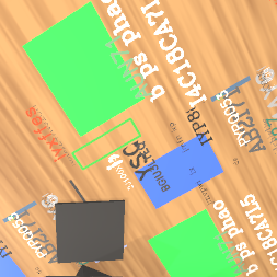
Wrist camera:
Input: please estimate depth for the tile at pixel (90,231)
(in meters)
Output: approximately 0.325 metres
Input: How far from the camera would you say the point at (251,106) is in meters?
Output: approximately 0.319 metres
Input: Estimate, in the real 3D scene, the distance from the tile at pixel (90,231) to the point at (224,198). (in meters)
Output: approximately 0.108 metres
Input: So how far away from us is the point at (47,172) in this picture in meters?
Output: approximately 0.305 metres
